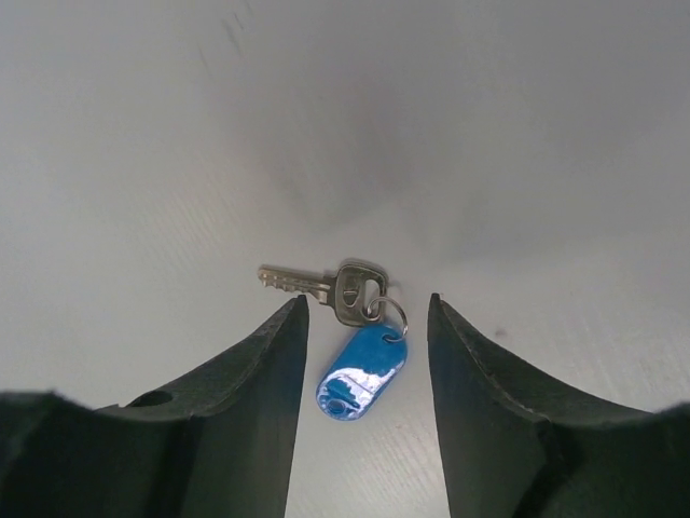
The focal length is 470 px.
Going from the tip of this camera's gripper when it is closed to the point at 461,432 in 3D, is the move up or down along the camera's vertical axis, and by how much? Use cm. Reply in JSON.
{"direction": "down", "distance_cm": 1.8}

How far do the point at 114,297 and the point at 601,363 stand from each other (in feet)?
0.69

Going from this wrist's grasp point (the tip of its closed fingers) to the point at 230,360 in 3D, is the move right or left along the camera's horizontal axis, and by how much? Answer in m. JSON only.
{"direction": "left", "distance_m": 0.030}

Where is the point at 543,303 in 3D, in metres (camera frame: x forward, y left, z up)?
(0.160, -0.070, -0.016)

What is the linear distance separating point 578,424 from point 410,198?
12.0 centimetres

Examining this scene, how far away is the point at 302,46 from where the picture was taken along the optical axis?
6.51 inches

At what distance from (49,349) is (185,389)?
21.1 centimetres

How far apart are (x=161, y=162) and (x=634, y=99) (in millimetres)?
176

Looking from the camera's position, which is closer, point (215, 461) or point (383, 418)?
point (215, 461)

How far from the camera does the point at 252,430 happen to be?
3.15 inches

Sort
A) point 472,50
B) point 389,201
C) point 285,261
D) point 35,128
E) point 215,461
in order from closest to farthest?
point 215,461 < point 472,50 < point 389,201 < point 285,261 < point 35,128

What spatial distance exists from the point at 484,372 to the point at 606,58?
0.11 metres

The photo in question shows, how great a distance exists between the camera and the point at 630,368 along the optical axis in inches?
6.12

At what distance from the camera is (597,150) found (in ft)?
0.47

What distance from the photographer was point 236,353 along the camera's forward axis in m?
0.10

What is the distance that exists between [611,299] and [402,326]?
0.07 meters

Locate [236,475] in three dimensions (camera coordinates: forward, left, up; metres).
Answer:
(0.071, 0.016, -0.033)

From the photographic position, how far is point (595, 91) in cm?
13.8

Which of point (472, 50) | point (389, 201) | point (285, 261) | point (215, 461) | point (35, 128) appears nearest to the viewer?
point (215, 461)

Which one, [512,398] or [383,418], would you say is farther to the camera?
[383,418]

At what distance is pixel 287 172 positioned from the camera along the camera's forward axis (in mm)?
179

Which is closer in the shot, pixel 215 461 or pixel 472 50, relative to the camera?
pixel 215 461

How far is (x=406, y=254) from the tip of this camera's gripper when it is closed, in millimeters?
33

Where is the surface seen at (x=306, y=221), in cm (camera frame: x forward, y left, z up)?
(18.2, 1.5, 1.4)

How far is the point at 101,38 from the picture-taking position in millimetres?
192

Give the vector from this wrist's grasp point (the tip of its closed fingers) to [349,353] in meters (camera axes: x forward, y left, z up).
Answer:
(0.035, 0.005, -0.020)

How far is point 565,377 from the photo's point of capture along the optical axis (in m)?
0.16
